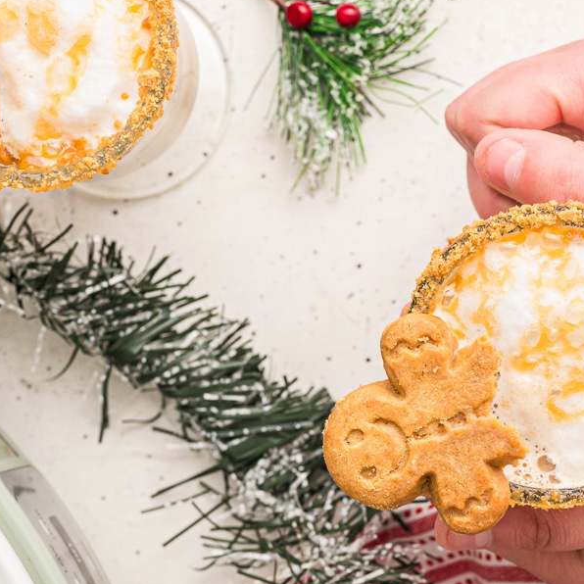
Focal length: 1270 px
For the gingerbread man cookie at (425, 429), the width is 6 cm.
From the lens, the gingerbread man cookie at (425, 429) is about 34 cm away.
